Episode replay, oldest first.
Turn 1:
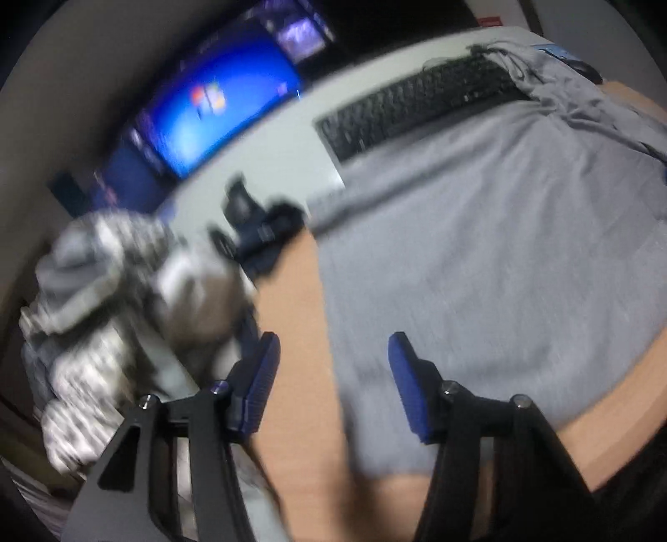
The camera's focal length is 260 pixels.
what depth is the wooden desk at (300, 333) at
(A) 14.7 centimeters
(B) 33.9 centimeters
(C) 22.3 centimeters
(C) 22.3 centimeters

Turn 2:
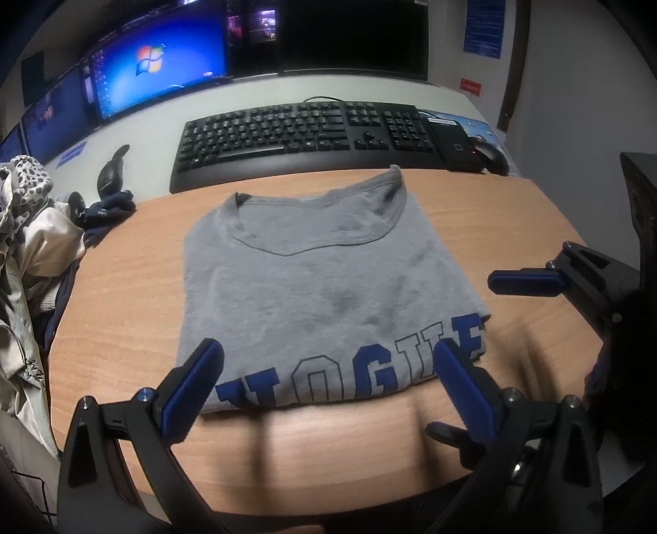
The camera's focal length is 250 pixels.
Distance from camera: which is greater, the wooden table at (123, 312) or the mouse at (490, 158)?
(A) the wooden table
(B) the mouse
(B) the mouse

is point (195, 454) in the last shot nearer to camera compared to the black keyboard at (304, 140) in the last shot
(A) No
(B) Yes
(B) Yes

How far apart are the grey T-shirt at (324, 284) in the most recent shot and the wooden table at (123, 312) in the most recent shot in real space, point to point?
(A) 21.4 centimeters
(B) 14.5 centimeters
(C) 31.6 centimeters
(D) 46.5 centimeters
(A) 21.4 centimeters

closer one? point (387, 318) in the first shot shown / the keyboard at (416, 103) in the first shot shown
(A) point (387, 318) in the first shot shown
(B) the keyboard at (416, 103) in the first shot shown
(A) point (387, 318) in the first shot shown

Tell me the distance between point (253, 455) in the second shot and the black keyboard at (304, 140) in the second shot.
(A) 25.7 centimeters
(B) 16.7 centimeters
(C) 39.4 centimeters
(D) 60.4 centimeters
(C) 39.4 centimeters

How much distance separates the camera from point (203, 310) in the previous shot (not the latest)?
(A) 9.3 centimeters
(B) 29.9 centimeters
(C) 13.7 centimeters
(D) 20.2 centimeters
(D) 20.2 centimeters

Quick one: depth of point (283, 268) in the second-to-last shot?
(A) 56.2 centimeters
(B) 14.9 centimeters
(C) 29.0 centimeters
(C) 29.0 centimeters

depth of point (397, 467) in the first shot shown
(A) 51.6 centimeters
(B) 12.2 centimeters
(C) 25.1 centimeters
(B) 12.2 centimeters

